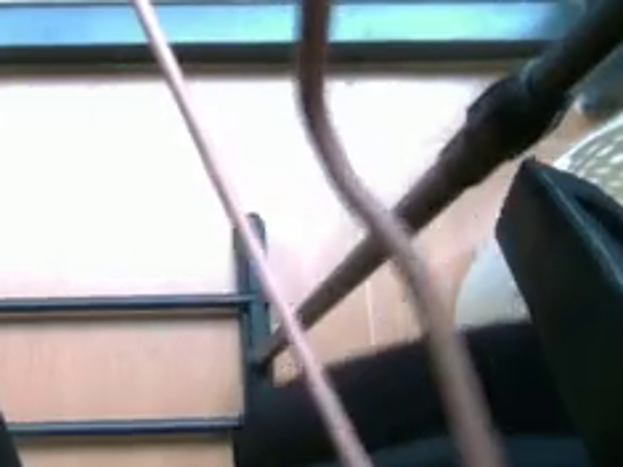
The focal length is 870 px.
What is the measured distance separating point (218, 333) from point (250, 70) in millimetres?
409

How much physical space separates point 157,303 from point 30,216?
0.23 meters

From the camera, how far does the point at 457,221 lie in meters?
1.32

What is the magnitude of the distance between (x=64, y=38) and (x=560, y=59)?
3.196 ft

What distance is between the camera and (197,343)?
1.18m

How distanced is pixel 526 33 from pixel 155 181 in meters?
0.59

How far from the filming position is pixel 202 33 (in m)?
1.25

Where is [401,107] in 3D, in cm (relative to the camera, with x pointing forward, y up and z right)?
(135.6, 19.2, 12.8)

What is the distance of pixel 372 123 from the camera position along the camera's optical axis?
1.34 m

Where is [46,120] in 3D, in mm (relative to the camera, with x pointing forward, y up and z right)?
(1232, 170, -392)

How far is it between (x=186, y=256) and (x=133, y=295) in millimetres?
100

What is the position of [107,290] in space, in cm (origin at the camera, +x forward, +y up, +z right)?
(117.7, -7.9, -28.5)

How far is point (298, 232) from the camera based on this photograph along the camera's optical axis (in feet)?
4.15

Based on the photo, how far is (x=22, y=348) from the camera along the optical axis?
3.710 feet

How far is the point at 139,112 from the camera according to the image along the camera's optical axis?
126.7cm

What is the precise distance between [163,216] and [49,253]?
172 mm

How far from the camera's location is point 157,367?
45.82 inches

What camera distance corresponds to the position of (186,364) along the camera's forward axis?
3.847 ft
